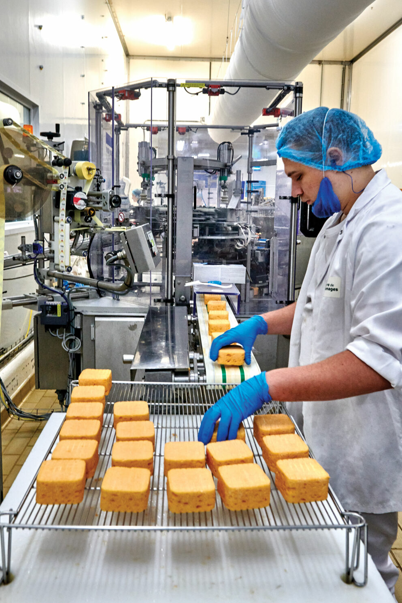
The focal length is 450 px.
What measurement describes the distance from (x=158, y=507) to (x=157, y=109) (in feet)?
9.29

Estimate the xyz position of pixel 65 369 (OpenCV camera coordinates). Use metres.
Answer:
(-0.96, 0.48, 3.20)

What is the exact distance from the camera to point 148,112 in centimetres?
328

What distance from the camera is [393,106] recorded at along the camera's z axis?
764cm

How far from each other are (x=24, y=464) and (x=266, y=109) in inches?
133

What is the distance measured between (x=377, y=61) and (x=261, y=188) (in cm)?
624

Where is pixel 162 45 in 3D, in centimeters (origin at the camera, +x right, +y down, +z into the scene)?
(-75, -499, 841)

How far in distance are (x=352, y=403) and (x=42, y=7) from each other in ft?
12.9

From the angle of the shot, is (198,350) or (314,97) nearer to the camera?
(198,350)

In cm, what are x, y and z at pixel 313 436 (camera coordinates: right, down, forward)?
(33, 39, 135)

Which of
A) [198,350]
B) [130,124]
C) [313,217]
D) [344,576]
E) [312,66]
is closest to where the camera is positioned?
[344,576]

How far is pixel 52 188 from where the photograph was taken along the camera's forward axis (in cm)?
255

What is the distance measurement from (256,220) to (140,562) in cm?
301

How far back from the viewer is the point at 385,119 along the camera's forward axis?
794 cm

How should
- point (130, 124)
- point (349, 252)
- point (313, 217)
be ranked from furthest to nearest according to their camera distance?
1. point (130, 124)
2. point (313, 217)
3. point (349, 252)

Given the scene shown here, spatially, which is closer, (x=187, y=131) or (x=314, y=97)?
(x=187, y=131)

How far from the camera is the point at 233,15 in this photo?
6.96 metres

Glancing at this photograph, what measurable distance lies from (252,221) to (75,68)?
9.31 ft

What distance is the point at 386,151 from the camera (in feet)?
26.5

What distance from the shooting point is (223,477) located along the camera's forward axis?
0.90m

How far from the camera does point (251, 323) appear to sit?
1.70m

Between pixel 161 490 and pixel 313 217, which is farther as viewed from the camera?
pixel 313 217

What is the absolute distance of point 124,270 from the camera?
355 cm
